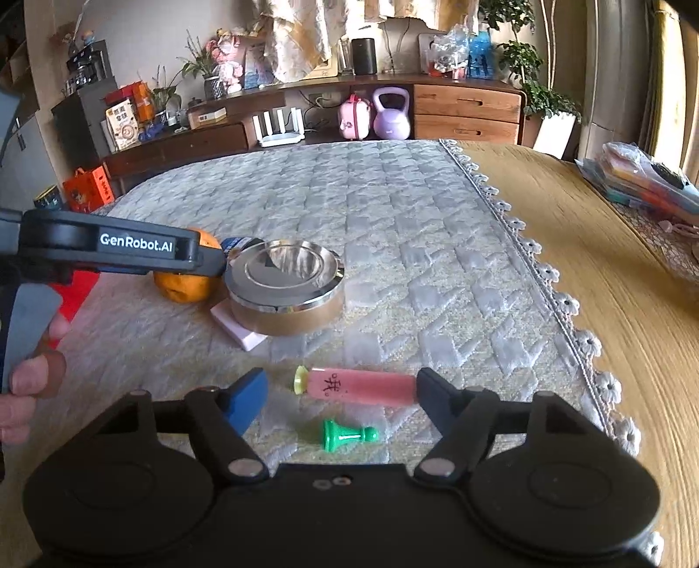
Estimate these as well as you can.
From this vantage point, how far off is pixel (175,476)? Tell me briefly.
Pixel (175,476) appears at a camera distance of 1.9 inches.

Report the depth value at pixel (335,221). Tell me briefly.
Pixel (335,221) sits 11.6 inches from the camera.

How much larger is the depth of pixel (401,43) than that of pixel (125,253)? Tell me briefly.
Depth-wise, pixel (401,43) exceeds pixel (125,253) by 47.6 inches.

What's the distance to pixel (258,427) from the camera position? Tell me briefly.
Pixel (258,427) sits 6.1 inches from the camera.

